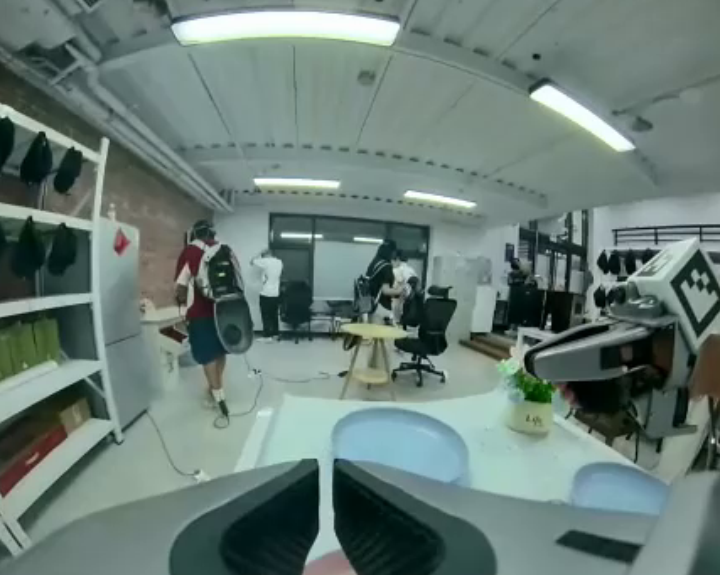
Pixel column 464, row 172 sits 3.69 metres from the camera.
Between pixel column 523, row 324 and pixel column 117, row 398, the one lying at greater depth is pixel column 523, row 324.
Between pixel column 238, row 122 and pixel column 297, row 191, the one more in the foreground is pixel column 238, row 122.
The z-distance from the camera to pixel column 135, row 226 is 2.24 metres.
